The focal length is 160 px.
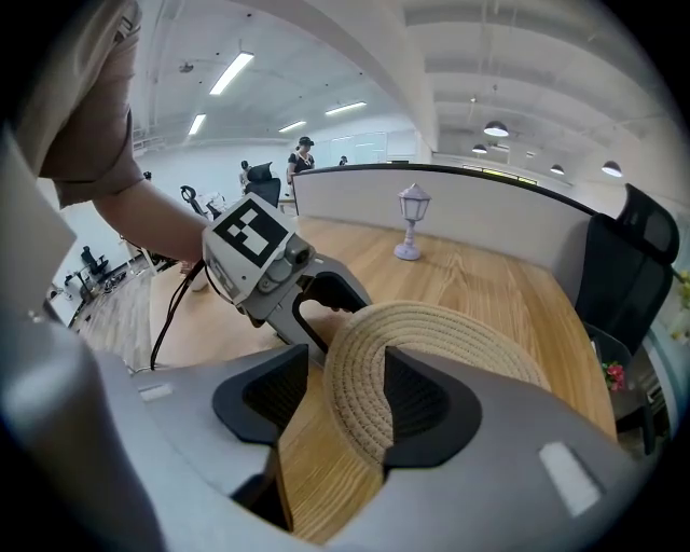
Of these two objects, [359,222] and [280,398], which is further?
[359,222]

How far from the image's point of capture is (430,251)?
1.525 ft

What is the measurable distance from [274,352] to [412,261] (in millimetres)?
414

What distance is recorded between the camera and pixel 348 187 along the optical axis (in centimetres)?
70.4

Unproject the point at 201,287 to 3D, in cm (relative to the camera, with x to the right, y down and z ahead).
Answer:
(-36.2, 4.4, 33.6)

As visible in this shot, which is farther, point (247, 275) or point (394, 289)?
point (394, 289)

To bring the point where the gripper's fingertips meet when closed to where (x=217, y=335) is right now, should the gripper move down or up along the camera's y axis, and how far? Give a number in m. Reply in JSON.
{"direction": "down", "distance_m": 0.062}

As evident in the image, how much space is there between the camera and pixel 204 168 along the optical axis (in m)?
3.84

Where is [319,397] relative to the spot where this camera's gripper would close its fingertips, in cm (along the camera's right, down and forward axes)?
(-2.1, 9.6, 5.5)

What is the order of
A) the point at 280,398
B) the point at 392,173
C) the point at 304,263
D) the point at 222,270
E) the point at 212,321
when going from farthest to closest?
1. the point at 392,173
2. the point at 212,321
3. the point at 304,263
4. the point at 222,270
5. the point at 280,398

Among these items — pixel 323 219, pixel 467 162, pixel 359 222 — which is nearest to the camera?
pixel 359 222

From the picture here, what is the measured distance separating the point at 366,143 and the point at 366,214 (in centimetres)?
530.2

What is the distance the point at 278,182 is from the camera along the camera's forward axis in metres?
1.32

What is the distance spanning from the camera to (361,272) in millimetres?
389

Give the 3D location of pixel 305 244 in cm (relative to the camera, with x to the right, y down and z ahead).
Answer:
(-3.9, -2.7, 16.7)

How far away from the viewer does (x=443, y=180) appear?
0.48 meters

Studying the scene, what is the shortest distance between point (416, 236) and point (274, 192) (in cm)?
132.7

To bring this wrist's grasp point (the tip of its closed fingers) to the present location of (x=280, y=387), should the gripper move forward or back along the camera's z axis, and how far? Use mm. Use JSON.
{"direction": "back", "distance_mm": 39}

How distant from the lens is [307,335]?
153 millimetres

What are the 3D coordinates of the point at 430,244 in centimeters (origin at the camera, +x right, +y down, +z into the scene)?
(29.9, -8.9, 51.5)

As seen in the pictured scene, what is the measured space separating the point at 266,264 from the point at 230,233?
0.04 m

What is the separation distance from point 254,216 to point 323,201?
2.489 feet

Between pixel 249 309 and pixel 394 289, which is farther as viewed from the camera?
pixel 394 289

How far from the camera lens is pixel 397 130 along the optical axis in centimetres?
380.9

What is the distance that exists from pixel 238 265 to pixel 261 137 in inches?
287.12

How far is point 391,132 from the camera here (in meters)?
3.89

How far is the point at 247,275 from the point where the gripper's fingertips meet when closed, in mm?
89
